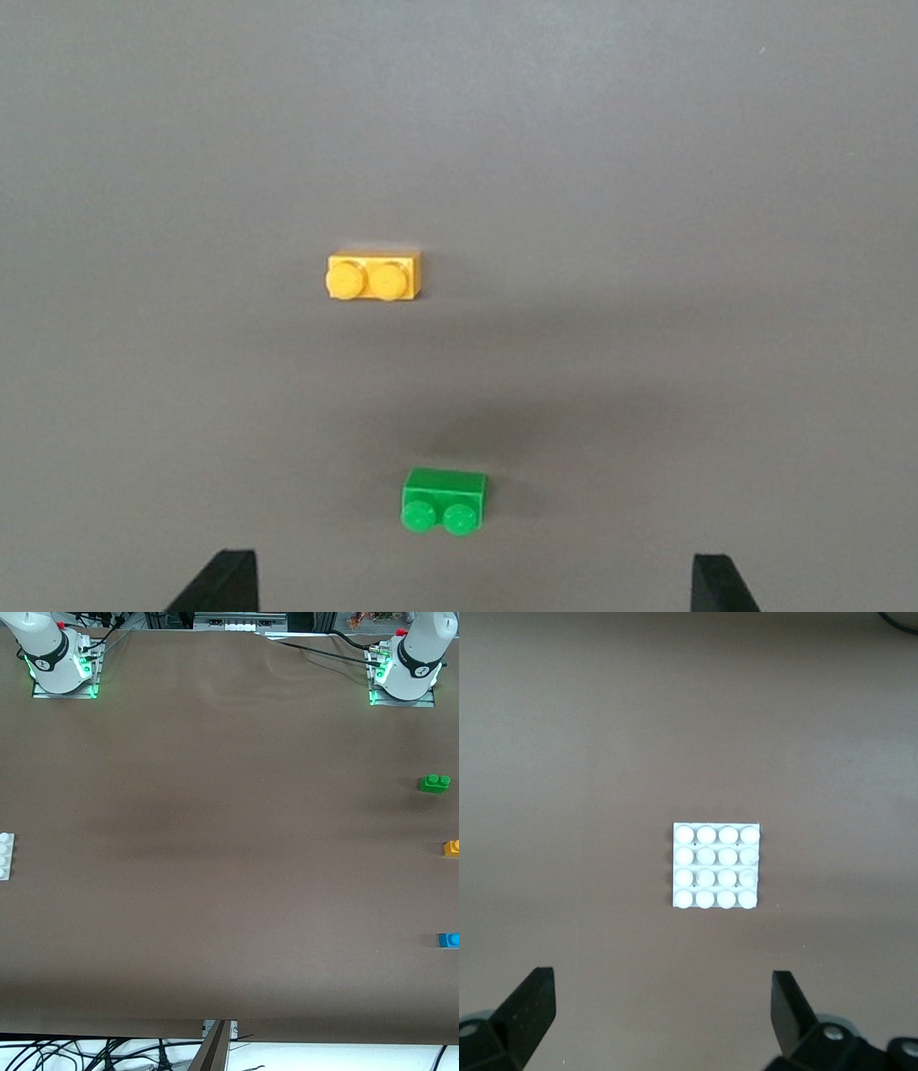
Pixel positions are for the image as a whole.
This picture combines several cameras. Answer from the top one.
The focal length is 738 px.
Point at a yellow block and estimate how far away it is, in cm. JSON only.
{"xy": [376, 275], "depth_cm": 53.4}
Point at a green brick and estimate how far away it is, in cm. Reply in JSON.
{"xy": [446, 501], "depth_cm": 57.1}
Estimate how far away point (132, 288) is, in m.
0.581
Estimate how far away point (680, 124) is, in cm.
55.4
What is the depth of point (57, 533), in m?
0.623
